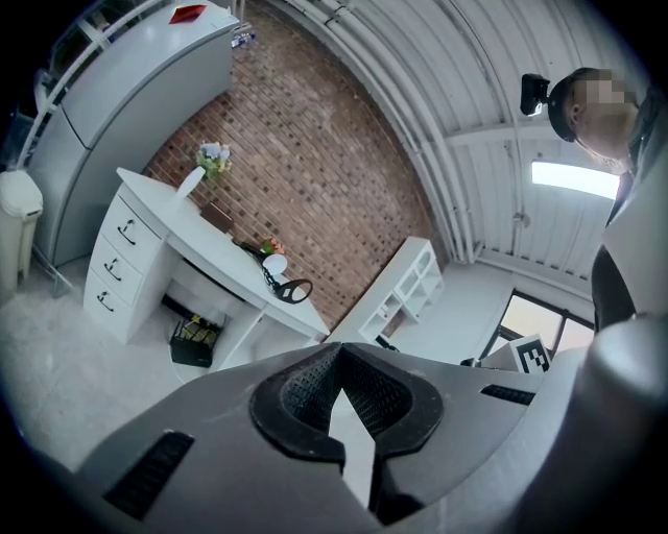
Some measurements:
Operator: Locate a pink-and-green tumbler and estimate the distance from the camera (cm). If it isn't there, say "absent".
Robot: absent
Operator: Estimate the camera's range to the surface at x=278, y=209. Answer in cm. A rough figure will do.
Robot: Depth: 106cm.
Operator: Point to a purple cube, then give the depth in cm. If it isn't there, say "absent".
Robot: absent
Operator: What's the z-distance of the lamp at x=289, y=288 from the camera? Answer in cm. A rough figure will do. If it isn't there, say "absent".
Robot: The camera is 68cm from the lamp at x=289, y=288.
Operator: What is the depth value of the surface at x=485, y=284? Answer in cm. A rough figure will do.
Robot: Its depth is about 186cm.
